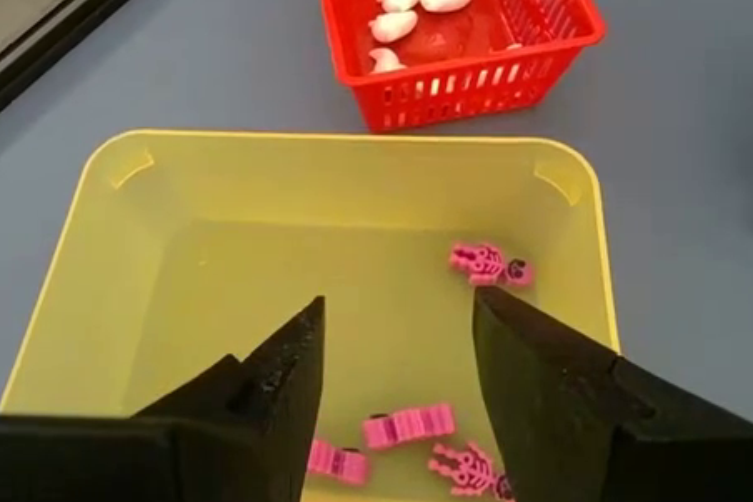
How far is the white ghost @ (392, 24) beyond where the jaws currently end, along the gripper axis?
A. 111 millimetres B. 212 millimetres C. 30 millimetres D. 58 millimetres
B. 212 millimetres
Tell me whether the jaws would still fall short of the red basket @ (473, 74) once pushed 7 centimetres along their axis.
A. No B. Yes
B. Yes
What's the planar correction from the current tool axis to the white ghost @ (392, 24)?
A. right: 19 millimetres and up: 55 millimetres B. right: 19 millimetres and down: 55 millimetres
A. right: 19 millimetres and up: 55 millimetres
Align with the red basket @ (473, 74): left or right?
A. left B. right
B. right
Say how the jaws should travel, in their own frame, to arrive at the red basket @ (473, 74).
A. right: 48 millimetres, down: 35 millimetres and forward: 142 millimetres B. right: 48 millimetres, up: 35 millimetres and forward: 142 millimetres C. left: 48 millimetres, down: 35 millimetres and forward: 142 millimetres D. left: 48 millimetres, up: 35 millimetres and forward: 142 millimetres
B. right: 48 millimetres, up: 35 millimetres and forward: 142 millimetres
